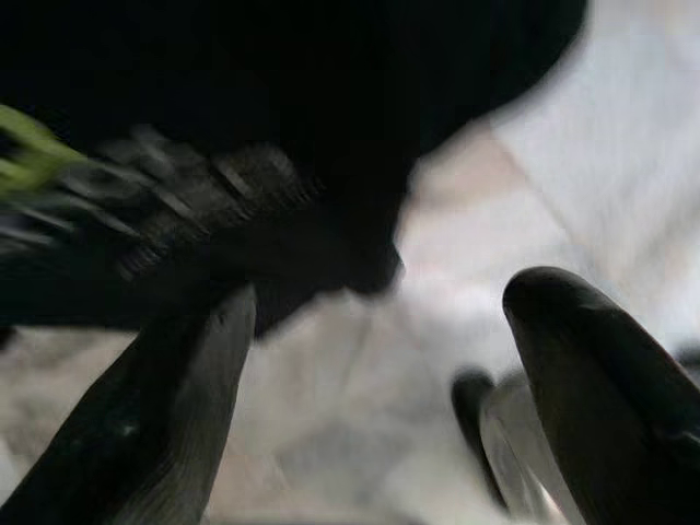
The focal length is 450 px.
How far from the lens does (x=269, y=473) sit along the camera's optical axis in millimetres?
639

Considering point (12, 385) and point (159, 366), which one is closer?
point (159, 366)

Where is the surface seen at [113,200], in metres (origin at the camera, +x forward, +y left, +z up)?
(0.187, 0.101, 0.025)

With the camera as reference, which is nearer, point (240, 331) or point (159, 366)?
point (159, 366)

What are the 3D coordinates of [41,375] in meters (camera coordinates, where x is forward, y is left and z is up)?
(0.821, 0.580, -0.218)

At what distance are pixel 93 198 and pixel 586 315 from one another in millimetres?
184

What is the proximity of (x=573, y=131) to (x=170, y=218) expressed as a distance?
66.3 cm

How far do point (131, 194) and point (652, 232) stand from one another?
68.7 cm

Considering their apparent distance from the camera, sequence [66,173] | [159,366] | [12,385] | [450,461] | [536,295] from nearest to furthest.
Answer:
[159,366]
[536,295]
[66,173]
[450,461]
[12,385]

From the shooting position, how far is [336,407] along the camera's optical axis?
64.2 cm

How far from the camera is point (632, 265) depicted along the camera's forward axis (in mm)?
624

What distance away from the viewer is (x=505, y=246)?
0.656 metres

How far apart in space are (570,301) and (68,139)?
0.498ft

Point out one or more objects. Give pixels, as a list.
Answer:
- black shirt (218, 130)

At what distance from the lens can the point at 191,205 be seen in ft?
0.693

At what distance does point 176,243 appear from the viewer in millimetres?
241

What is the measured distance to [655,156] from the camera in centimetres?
65.7

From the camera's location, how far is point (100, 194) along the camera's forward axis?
18.0 centimetres
